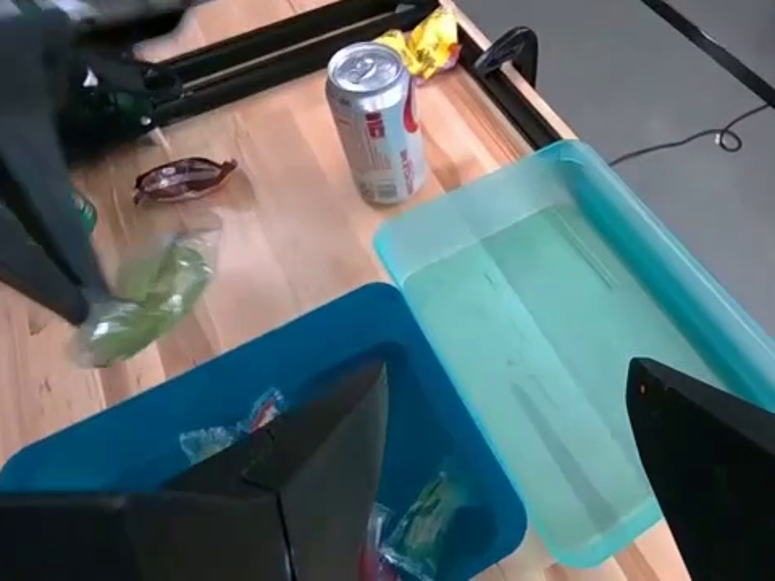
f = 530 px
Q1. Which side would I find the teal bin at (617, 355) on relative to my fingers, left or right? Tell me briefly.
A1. Looks like right.

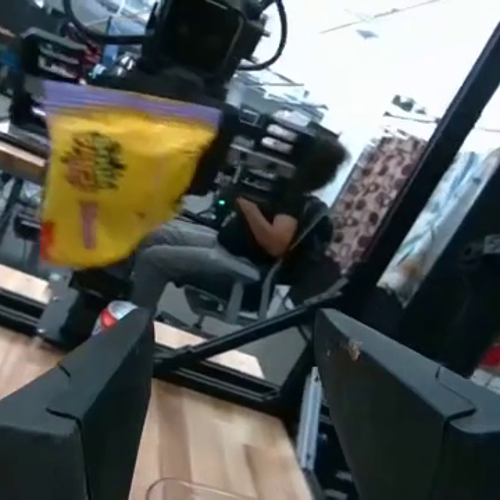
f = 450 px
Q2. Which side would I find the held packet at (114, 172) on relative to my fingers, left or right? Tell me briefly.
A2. Looks like left.

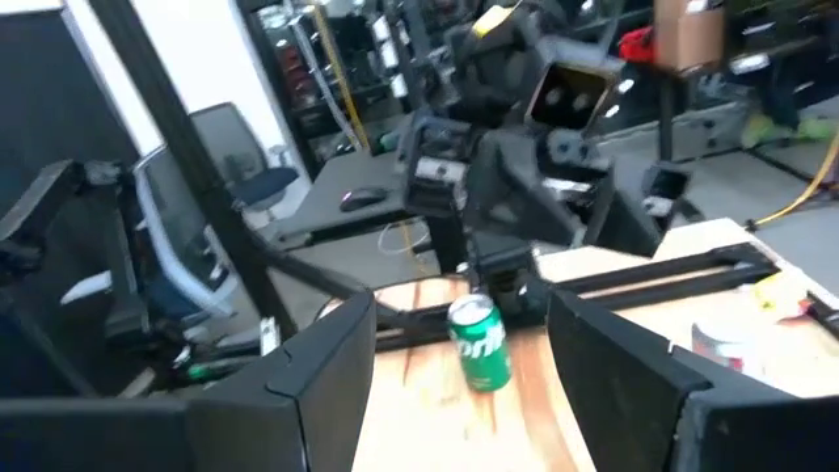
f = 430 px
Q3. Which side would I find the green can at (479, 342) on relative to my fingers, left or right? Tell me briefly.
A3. Looks like right.

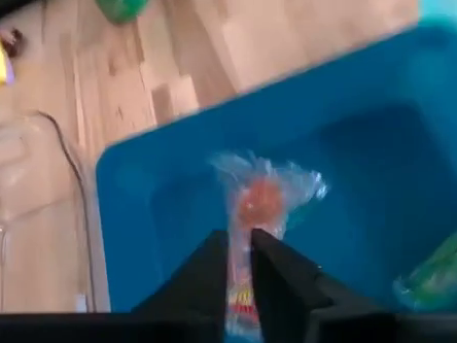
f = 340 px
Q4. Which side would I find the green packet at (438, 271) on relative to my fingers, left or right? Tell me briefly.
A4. Looks like right.

